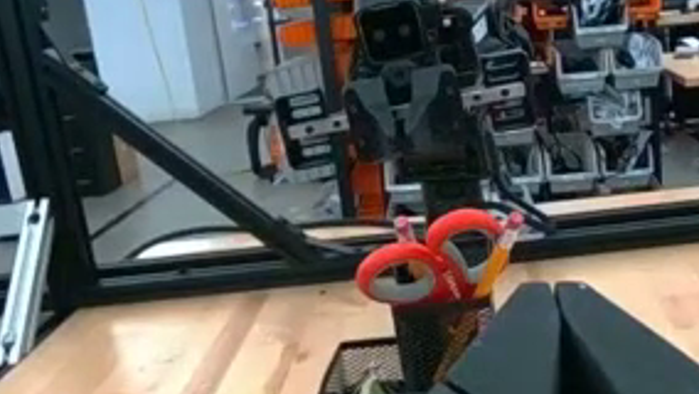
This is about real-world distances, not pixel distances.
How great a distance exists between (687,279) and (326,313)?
0.302 meters

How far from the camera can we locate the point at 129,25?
525.2 centimetres

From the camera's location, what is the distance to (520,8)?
85.96 inches

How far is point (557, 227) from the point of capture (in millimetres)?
761

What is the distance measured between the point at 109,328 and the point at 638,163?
72.13 inches

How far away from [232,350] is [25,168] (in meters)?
0.268

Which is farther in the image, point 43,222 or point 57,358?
point 43,222

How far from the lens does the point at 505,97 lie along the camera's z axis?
56.9 cm

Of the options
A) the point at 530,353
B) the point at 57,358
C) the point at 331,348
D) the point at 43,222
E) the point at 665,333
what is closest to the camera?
the point at 530,353

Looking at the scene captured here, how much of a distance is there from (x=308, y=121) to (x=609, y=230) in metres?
0.315

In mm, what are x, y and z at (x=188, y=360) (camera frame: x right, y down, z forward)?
(-119, 124, 636)

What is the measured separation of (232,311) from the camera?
71.8 centimetres

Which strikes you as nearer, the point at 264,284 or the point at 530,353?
the point at 530,353

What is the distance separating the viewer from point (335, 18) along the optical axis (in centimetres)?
250.6

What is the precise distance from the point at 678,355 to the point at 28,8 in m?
0.734

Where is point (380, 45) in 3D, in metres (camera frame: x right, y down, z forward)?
(0.024, -0.109, 0.573)

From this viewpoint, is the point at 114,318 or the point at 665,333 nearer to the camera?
the point at 665,333

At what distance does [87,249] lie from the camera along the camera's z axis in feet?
2.564

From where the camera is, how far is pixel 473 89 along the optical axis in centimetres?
57.3

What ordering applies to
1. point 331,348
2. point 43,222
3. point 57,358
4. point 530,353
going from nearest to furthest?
point 530,353, point 331,348, point 57,358, point 43,222

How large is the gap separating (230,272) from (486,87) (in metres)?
0.321

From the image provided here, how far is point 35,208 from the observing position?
2.472 ft

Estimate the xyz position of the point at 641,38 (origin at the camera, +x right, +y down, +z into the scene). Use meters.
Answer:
(0.812, -0.443, 2.117)
